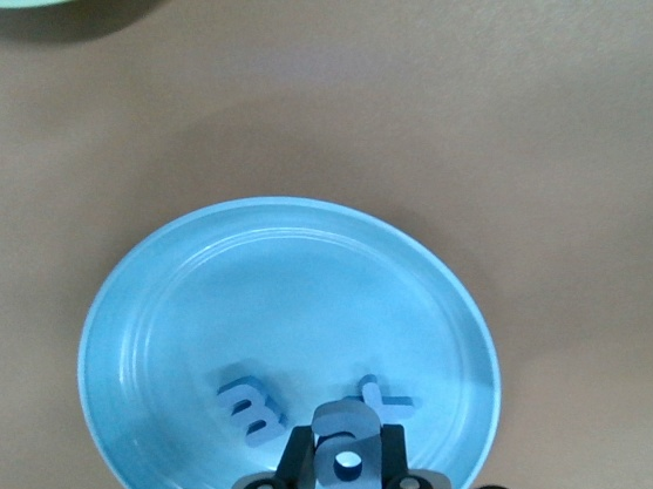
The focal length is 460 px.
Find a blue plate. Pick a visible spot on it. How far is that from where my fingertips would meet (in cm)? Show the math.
Where the fingertips would meet: at (347, 448), depth ~ 16.4 cm
Blue plate: at (306, 292), depth ~ 21.6 cm
Forward = object depth - fingertip depth = 21.6 - 16.4 = 5.2 cm
Right of the fingertips ~ -2.3 cm
Down from the fingertips ~ -5.5 cm
Straight-line distance = sqrt(forward**2 + right**2 + down**2) = sqrt(5.2**2 + (-2.3)**2 + (-5.5)**2) = 7.9 cm
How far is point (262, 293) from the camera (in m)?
0.216
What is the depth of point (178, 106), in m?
0.197
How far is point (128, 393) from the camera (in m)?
0.224
